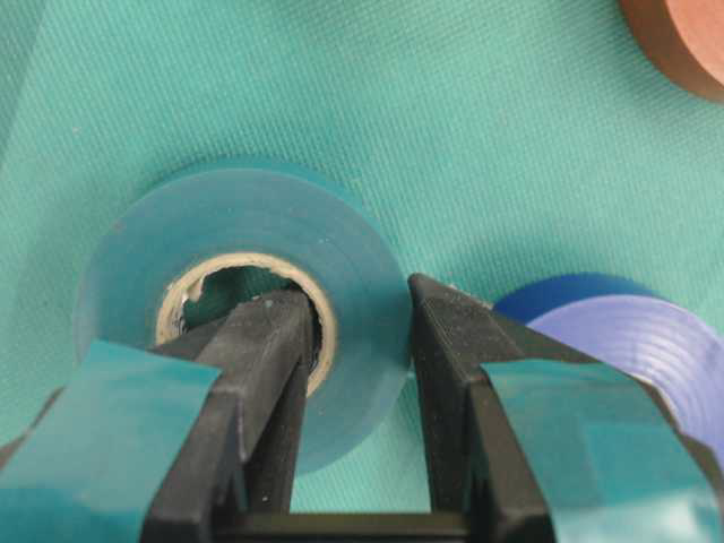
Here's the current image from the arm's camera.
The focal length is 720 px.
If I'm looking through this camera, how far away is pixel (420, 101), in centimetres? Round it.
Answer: 16
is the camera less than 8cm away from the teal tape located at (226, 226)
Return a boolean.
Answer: False
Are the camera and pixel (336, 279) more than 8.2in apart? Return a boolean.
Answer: False
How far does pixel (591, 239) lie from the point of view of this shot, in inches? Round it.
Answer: 7
